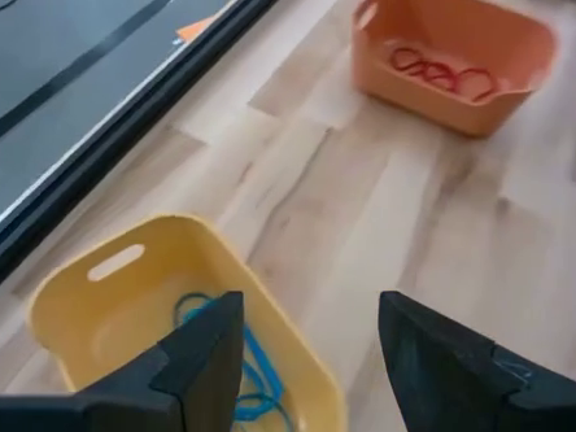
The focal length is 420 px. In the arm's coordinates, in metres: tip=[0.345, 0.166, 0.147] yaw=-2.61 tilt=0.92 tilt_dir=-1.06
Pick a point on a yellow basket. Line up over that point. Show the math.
Yellow basket: at (103, 302)
Going straight down, the gripper lands at: (287, 414)
Offset right in the image: about -0.109 m
Offset up in the image: about 0.057 m
Image right, in the arm's axes = (cos(yaw), sin(yaw)) = (cos(-2.61), sin(-2.61)) = (-0.862, -0.507)
Image up, in the arm's axes = (-sin(yaw), cos(yaw)) = (0.507, -0.862)
Move = offset right * image right + offset up * image up = -0.109 * (-0.862, -0.507) + 0.057 * (0.507, -0.862) = (0.123, 0.006) m
Target = tip + move = (0.345, 0.166) + (0.123, 0.006) = (0.468, 0.172) m
Distance to move = sqrt(0.123^2 + 0.006^2) = 0.123 m
Lined up already (within 0.02 m)? 0.123 >= 0.02, so no
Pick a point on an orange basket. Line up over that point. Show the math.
Orange basket: at (505, 108)
Going straight down, the gripper lands at: (287, 414)
Offset right in the image: about 0.167 m
Offset up in the image: about 0.209 m
Image right, in the arm's axes = (cos(yaw), sin(yaw)) = (cos(-2.61), sin(-2.61)) = (-0.862, -0.507)
Image up, in the arm's axes = (-sin(yaw), cos(yaw)) = (0.507, -0.862)
Move = offset right * image right + offset up * image up = 0.167 * (-0.862, -0.507) + 0.209 * (0.507, -0.862) = (-0.038, -0.265) m
Target = tip + move = (0.345, 0.166) + (-0.038, -0.265) = (0.307, -0.099) m
Distance to move = sqrt((-0.038)^2 + (-0.265)^2) = 0.268 m
Lined up already (within 0.02 m)? 0.268 >= 0.02, so no
